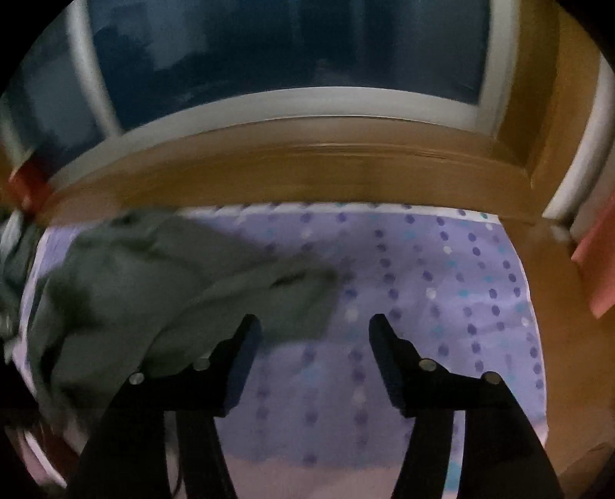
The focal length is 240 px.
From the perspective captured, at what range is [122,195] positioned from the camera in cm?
31.2

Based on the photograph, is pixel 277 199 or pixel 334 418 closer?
pixel 334 418

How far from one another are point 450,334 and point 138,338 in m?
0.348

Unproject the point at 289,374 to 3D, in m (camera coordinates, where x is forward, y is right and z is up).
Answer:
(0.196, -0.020, -0.105)

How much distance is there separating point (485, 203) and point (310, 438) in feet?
1.219

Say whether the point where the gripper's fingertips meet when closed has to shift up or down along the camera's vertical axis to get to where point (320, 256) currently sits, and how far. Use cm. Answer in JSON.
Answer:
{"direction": "up", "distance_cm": 3.9}

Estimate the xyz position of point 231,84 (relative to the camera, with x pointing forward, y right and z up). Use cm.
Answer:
(27.0, -12.0, 26.4)

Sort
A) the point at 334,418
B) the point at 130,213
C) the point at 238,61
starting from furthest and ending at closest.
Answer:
the point at 130,213
the point at 238,61
the point at 334,418

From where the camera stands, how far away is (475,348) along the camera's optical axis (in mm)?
187

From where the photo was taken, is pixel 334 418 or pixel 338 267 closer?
pixel 334 418

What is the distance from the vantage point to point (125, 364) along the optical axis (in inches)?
7.66

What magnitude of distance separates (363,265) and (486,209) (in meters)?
0.226

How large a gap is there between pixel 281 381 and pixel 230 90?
39.0cm

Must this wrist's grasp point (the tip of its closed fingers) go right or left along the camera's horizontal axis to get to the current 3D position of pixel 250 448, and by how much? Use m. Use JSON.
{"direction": "left", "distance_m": 0.055}

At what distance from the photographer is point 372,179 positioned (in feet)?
0.918

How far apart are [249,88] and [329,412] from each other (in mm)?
416

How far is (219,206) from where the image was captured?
1.083 ft

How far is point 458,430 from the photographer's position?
0.142m

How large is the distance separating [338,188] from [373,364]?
21.3cm

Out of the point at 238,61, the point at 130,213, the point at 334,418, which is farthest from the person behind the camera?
the point at 130,213

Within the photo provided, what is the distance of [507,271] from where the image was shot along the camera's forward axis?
23.1 cm

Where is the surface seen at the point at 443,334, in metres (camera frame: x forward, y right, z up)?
(0.203, 0.134, -0.076)

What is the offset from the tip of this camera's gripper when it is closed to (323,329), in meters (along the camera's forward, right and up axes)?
(0.090, 0.010, -0.031)

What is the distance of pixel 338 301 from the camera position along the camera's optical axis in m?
0.235

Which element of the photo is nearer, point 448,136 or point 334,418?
point 334,418

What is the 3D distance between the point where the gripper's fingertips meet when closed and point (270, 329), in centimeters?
10.5

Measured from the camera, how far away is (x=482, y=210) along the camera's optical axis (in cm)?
28.5
